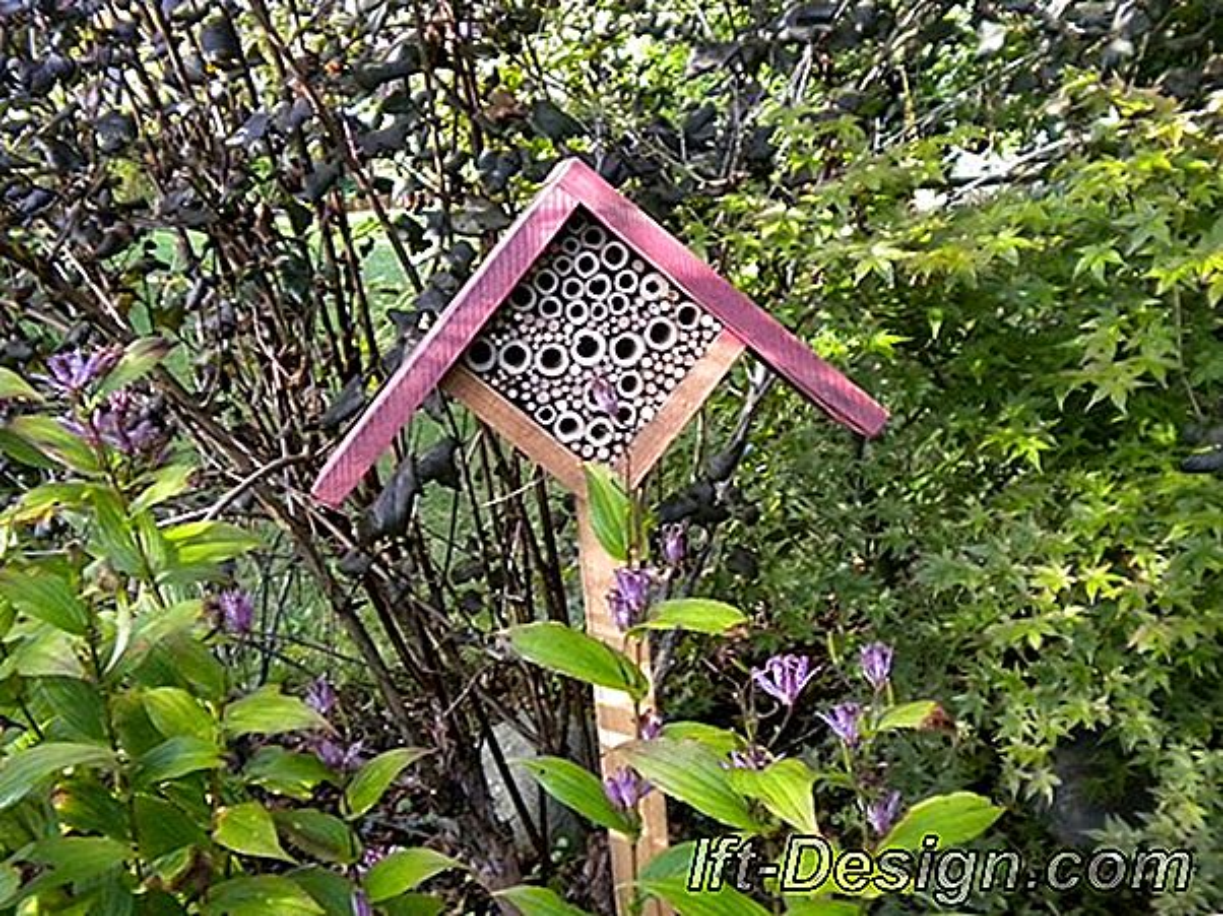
Taking its longest dimension, the green leaf at x=577, y=657 measures about 0.3 feet.
The scene depth at the red painted roof at x=517, y=265 is 4.1 feet.
